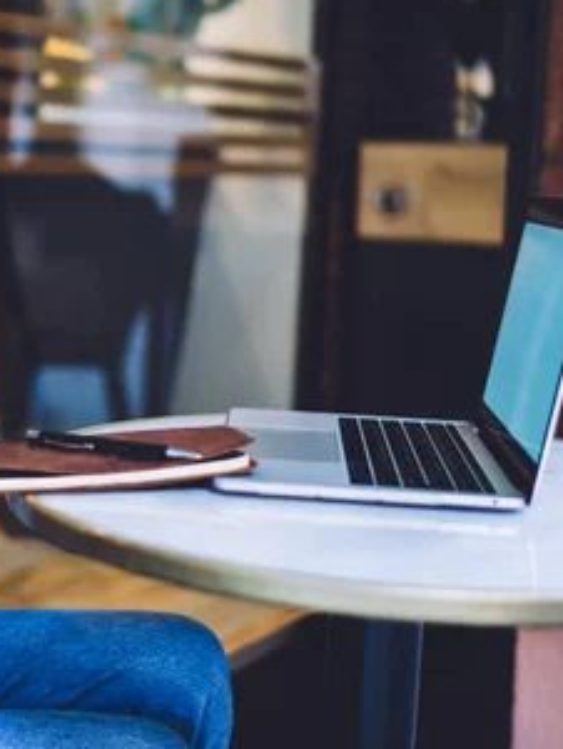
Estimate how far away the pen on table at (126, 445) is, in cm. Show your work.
Opposite edges: (26, 434), (203, 458)
Actual size ≈ 16.4 cm
Size in the image = √((203 − 26)² + (458 − 434)²) = 179 px
Focal length ≈ 1380 px
Depth = focal length × actual size ÷ size in the image = 1380 × 16.4 ÷ 179 = 126.4 cm
